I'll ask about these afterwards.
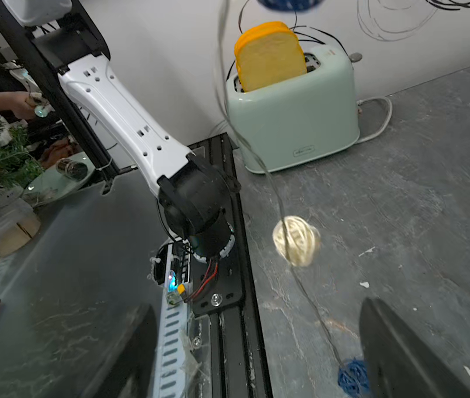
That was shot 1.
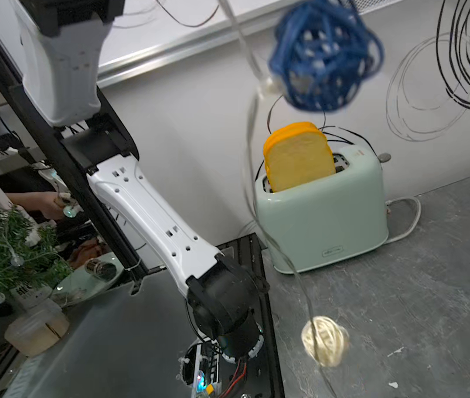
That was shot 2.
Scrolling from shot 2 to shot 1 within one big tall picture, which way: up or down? down
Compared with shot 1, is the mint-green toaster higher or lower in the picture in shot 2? lower
